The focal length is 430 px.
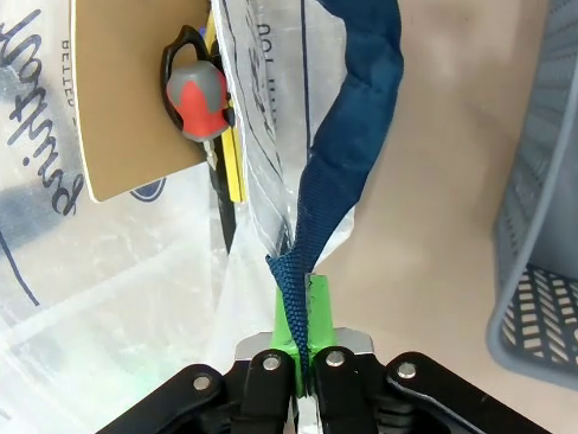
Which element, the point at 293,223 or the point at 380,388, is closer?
the point at 380,388

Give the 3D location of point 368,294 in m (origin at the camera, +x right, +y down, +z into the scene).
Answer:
(0.065, 0.063, 0.339)

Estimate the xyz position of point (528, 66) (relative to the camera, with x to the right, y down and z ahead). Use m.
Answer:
(0.177, -0.109, 0.265)

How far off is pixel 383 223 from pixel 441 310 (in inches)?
3.41

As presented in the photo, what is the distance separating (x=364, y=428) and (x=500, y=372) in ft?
1.009

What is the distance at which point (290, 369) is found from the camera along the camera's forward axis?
0.106m

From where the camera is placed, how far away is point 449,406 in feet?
0.282

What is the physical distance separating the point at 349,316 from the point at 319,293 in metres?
0.222

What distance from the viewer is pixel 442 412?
0.283 feet

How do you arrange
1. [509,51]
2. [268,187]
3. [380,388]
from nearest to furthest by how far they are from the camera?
1. [380,388]
2. [268,187]
3. [509,51]

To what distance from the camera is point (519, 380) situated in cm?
31.8

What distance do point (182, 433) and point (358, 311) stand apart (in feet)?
0.880

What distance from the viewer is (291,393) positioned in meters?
0.103

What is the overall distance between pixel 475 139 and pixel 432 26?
0.289 feet

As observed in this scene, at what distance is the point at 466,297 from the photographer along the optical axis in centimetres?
31.7

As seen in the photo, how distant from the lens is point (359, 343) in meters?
0.121

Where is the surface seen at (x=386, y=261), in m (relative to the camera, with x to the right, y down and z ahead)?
(0.077, 0.035, 0.329)

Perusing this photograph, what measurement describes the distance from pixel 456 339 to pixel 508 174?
140mm

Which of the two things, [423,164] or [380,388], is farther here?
[423,164]

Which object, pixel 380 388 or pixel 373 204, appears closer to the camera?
pixel 380 388

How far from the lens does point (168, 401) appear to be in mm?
93

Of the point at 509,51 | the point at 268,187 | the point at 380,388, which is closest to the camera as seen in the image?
the point at 380,388

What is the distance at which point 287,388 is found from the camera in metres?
0.098
